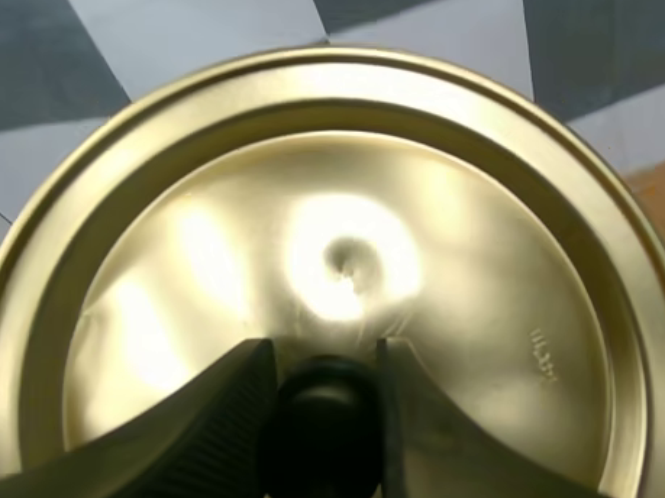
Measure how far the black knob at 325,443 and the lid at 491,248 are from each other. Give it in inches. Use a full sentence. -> The direct distance between the black knob at 325,443 and the lid at 491,248 works out to 2.8 in.
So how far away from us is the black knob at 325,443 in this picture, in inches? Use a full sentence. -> The estimated depth of the black knob at 325,443 from the camera is 4.7 in.
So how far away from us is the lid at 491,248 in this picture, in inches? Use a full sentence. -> The z-distance from the camera to the lid at 491,248 is 6.1 in.
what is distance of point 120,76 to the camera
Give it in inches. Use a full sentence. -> The z-distance from the camera to point 120,76 is 19.9 in.
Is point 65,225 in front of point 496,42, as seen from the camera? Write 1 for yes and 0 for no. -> 1
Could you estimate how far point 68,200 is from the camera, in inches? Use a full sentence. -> In camera coordinates, point 68,200 has a depth of 6.2 in.
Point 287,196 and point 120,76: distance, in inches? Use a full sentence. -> The distance separating point 287,196 and point 120,76 is roughly 16.2 in.
